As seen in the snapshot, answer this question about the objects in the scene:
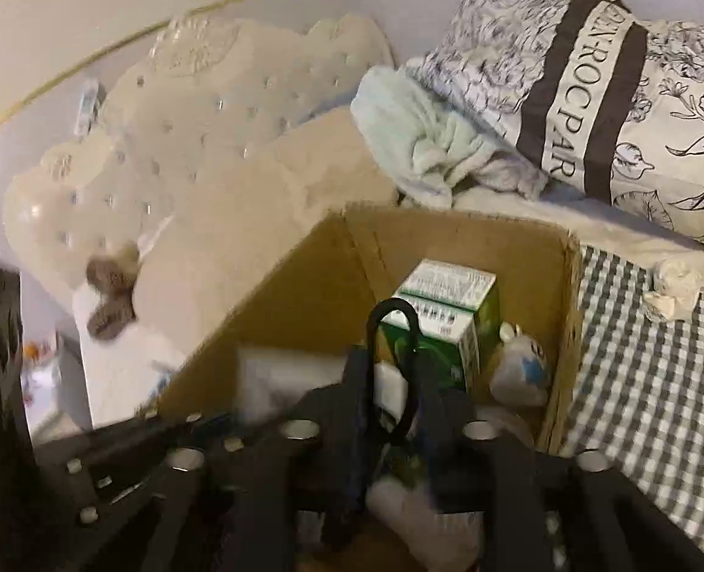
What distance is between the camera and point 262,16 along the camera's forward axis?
111.5 cm

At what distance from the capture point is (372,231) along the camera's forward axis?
0.36 meters

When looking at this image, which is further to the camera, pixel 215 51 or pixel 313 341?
pixel 215 51

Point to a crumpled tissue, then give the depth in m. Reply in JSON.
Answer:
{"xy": [672, 288], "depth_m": 0.272}

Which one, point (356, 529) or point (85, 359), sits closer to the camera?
point (356, 529)

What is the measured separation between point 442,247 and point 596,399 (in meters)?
0.20

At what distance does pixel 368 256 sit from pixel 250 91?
1.03 meters

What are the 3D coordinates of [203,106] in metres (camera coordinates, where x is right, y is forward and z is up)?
(-0.493, 1.037, 0.562)

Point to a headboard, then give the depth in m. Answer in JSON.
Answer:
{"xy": [178, 109], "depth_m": 0.991}

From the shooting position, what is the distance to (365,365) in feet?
0.35

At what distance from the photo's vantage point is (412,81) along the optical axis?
23.29 inches

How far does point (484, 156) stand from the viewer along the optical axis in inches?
20.88

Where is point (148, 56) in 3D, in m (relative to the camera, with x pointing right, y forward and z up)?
(-0.677, 0.904, 0.711)

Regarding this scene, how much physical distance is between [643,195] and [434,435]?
0.43 meters

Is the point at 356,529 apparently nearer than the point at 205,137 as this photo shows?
Yes

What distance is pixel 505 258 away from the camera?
28.6 cm

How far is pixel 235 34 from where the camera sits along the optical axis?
3.433ft

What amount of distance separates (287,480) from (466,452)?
0.04 metres

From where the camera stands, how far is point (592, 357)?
300 mm
